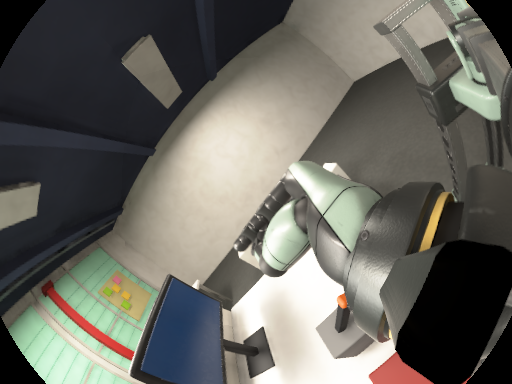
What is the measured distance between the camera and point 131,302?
7.647ft

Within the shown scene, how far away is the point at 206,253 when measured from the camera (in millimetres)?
4327

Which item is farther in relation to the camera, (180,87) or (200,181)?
(200,181)

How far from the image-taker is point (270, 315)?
0.741 meters

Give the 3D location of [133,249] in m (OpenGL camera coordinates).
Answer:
(-3.539, -1.661, -3.872)

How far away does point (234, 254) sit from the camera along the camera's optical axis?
3965 mm

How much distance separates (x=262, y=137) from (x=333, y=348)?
4.248 metres

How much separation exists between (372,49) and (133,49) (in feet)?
17.569

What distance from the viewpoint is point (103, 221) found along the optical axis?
2662mm

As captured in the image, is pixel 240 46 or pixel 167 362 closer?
pixel 167 362

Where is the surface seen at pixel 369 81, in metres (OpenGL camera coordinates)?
(3.106, 3.023, -3.267)

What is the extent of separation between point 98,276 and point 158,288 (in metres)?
1.621

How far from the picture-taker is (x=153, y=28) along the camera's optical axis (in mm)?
1067

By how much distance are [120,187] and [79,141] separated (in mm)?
2331

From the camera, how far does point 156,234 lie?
13.155ft

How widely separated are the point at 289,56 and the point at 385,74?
2.764 meters

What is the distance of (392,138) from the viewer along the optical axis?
1696 millimetres

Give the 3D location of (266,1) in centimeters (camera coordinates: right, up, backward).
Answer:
(22.9, 416.2, -204.8)

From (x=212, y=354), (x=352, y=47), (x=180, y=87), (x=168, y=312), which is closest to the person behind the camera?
(x=212, y=354)

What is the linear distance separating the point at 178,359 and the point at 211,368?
0.424 feet

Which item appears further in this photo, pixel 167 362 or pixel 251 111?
pixel 251 111

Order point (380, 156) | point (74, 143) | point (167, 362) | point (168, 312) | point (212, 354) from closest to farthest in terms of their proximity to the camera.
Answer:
point (167, 362) < point (212, 354) < point (168, 312) < point (74, 143) < point (380, 156)

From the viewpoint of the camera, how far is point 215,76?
3.389 meters
